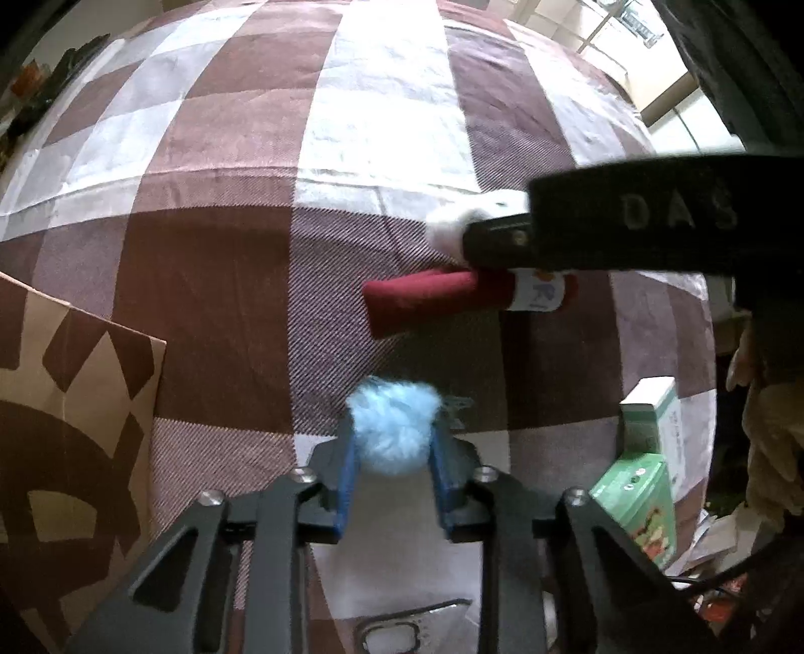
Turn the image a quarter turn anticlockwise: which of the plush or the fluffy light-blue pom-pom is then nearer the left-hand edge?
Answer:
the plush
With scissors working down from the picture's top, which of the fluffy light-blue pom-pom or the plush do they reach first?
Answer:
the plush
